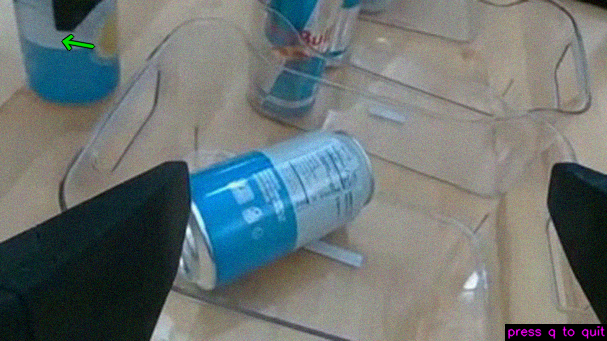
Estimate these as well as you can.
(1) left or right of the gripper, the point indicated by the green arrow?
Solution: left
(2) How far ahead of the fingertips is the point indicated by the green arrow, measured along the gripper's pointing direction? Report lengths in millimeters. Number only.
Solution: 244
